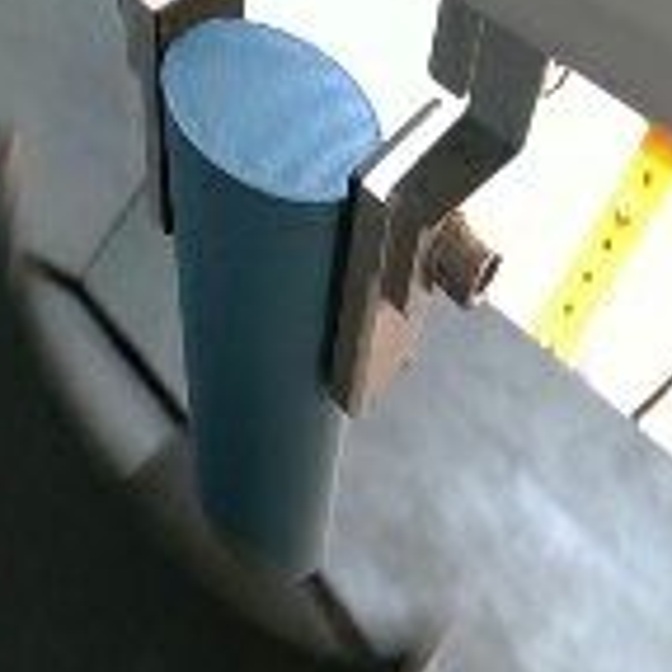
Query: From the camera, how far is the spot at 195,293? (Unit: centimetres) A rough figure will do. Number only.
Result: 13
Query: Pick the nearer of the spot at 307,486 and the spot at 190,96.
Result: spot at 190,96
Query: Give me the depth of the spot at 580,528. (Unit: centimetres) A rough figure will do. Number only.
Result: 38
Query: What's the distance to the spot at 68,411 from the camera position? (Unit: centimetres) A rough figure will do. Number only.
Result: 13
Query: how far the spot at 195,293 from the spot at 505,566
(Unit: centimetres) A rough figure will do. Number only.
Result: 27
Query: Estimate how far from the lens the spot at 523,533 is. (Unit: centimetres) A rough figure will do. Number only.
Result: 37
